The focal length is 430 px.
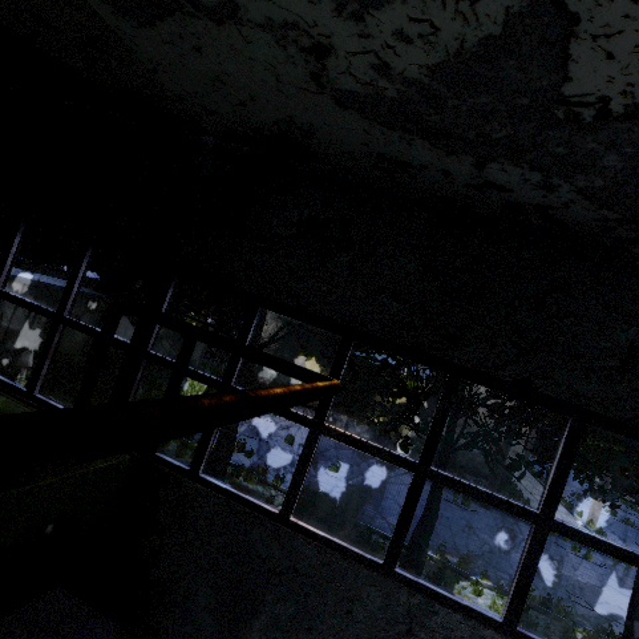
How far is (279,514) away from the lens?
505cm

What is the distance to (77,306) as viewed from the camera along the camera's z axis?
1604 centimetres

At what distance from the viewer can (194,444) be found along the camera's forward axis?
45.1ft

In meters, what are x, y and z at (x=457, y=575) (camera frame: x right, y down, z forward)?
(3.65, 6.78, 11.03)

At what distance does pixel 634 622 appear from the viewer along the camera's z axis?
8894mm

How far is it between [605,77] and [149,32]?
3.65m

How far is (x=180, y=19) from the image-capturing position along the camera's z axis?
138 inches

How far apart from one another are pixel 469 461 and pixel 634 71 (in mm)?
26133

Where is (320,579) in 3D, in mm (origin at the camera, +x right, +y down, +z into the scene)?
(19, 2974, 4803)

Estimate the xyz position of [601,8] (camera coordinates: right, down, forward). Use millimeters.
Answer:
(1411, -1551, 2114)

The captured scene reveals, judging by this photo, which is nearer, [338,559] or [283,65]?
[283,65]

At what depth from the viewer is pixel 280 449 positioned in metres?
17.2

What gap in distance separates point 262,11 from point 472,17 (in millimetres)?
1481

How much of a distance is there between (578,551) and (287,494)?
713 inches

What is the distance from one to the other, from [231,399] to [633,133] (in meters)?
3.19

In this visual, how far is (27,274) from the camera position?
14871mm

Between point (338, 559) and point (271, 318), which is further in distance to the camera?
point (271, 318)

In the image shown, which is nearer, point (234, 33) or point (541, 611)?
point (234, 33)

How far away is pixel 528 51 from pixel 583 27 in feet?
1.08

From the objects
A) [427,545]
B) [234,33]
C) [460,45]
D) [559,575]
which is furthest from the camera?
[559,575]

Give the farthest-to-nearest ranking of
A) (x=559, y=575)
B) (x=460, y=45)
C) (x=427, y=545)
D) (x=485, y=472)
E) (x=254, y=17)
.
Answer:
(x=485, y=472) → (x=559, y=575) → (x=427, y=545) → (x=254, y=17) → (x=460, y=45)

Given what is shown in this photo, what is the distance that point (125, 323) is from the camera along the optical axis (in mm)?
21127

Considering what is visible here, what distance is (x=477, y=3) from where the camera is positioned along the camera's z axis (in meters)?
2.34
